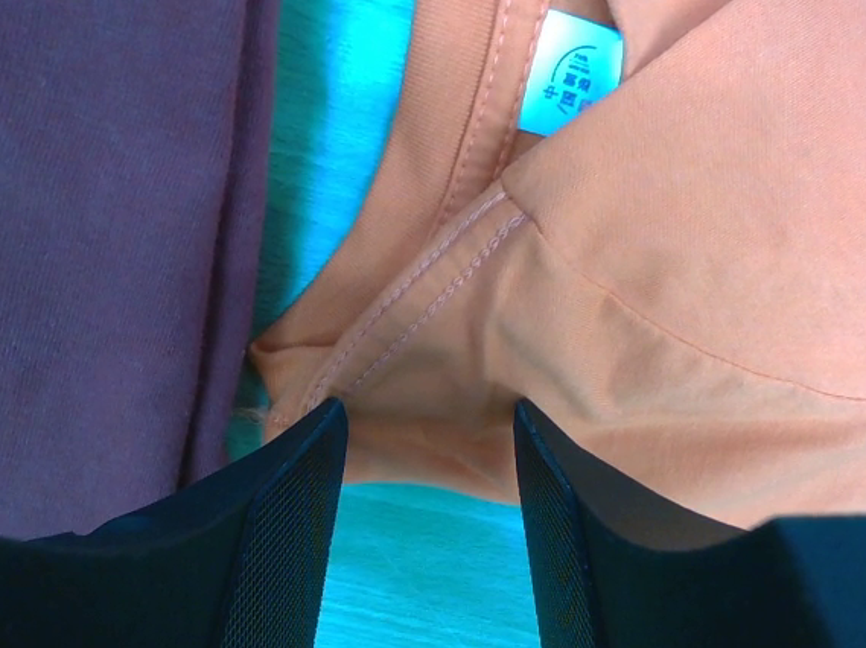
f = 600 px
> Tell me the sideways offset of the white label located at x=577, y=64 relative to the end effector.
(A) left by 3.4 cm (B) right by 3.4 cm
B
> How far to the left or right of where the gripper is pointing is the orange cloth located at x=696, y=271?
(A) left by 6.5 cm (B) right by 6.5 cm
B
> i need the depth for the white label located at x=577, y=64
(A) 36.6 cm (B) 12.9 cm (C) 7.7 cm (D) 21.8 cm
B
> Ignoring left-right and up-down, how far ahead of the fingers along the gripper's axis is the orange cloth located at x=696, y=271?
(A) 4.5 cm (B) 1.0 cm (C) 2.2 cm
C
